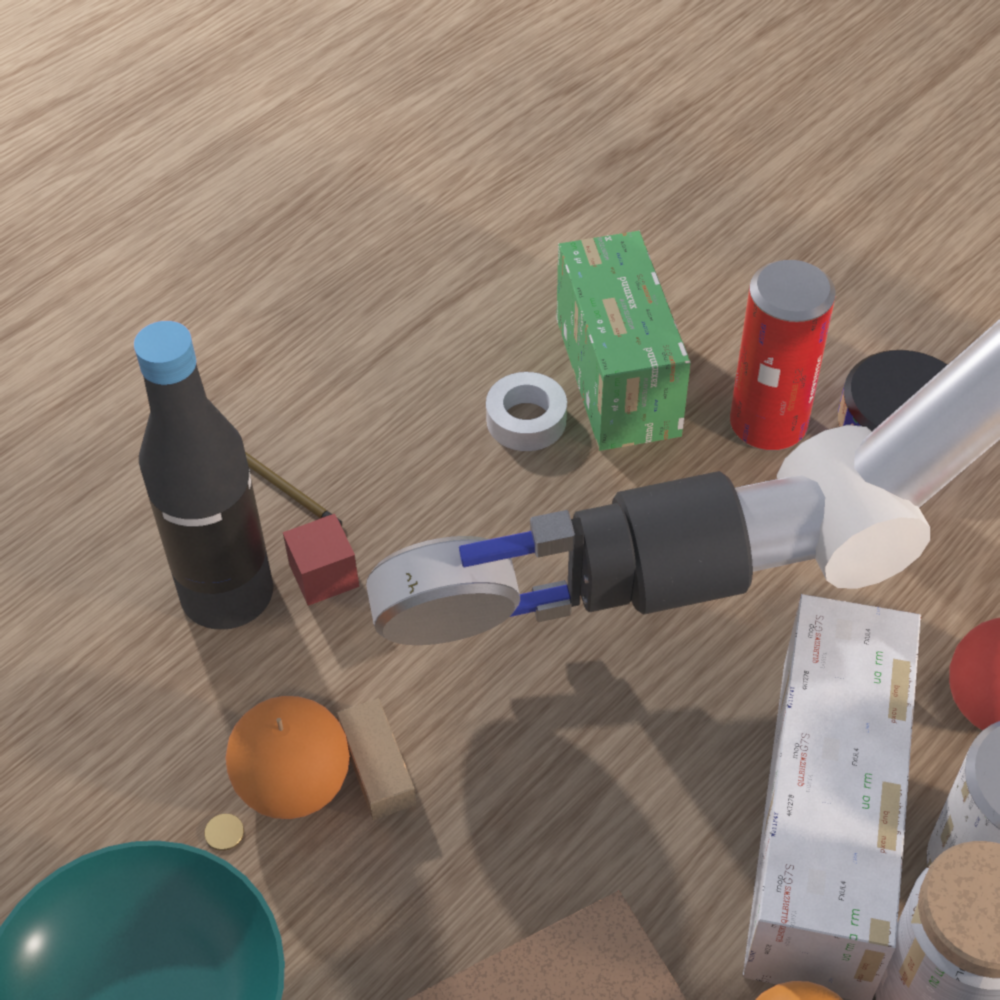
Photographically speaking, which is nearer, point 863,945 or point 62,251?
point 863,945

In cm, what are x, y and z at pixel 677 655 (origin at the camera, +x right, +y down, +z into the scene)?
(10.9, 9.6, 100.7)

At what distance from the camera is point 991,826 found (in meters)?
0.822

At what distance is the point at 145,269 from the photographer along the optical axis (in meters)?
1.219

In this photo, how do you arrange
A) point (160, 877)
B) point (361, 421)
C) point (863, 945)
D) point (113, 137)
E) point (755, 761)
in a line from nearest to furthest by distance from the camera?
point (863, 945), point (160, 877), point (755, 761), point (361, 421), point (113, 137)

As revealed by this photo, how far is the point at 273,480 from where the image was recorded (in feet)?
3.566

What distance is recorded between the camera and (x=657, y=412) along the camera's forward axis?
1086 mm

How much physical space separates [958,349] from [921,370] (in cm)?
7.4

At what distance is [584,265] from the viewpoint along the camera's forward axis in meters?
1.107

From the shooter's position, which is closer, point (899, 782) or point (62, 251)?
point (899, 782)

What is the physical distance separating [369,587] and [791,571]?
28.5 centimetres

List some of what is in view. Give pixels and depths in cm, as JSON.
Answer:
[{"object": "cube", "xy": [321, 559], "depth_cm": 101.1}]

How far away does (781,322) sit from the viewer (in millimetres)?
1003

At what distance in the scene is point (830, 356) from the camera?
1.157m

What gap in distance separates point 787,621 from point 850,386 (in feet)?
0.581

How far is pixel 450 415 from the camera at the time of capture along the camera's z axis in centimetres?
112.8

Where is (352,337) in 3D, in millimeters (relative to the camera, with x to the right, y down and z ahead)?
(-106, -117, 1174)

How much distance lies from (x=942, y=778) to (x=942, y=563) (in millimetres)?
156
